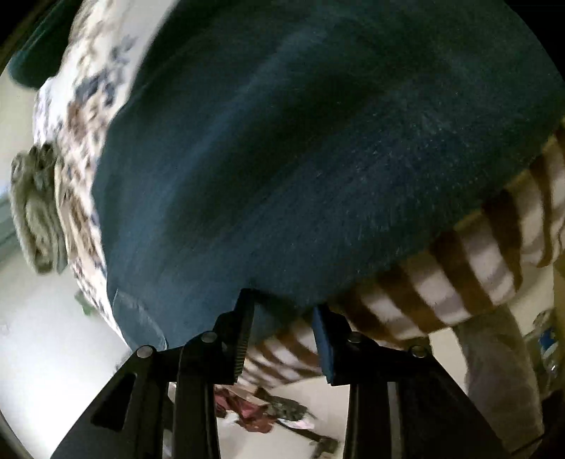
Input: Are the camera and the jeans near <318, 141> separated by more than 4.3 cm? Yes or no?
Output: Yes
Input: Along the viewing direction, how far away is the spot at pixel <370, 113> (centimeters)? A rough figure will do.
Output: 7 cm
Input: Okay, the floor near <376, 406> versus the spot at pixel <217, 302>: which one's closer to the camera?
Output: The floor near <376, 406>
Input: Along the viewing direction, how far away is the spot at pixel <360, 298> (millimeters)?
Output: 92 mm
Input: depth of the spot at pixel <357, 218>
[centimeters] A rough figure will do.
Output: 8 cm
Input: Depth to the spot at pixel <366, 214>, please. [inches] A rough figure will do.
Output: 3 in
